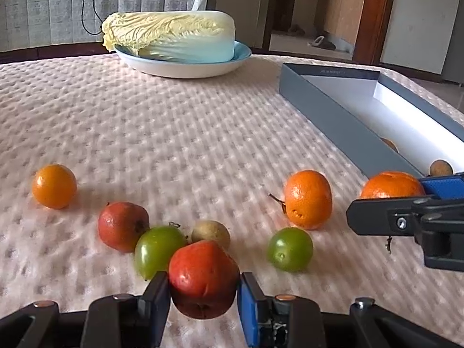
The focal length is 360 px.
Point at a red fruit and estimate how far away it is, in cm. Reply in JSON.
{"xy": [203, 278], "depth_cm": 13.7}
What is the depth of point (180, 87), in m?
0.441
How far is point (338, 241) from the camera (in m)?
0.236
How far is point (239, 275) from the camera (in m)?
0.146
